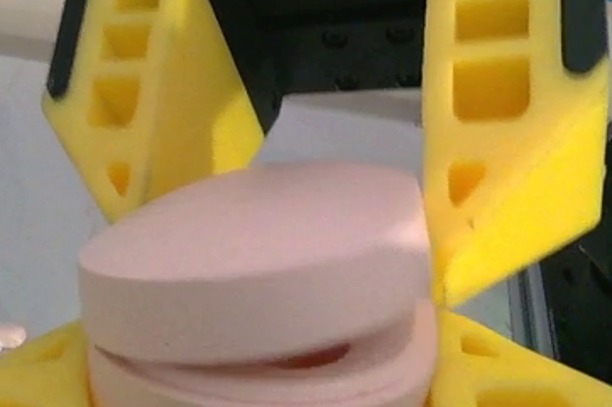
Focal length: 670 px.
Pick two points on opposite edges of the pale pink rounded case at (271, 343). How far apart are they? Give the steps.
True size ≈ 3.6 cm
Edges: (90, 362), (435, 327)
Apparent size = √((435 − 90)² + (362 − 327)²) = 347 px
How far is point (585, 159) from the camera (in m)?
0.09
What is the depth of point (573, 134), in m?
0.09
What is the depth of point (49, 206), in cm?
53.1
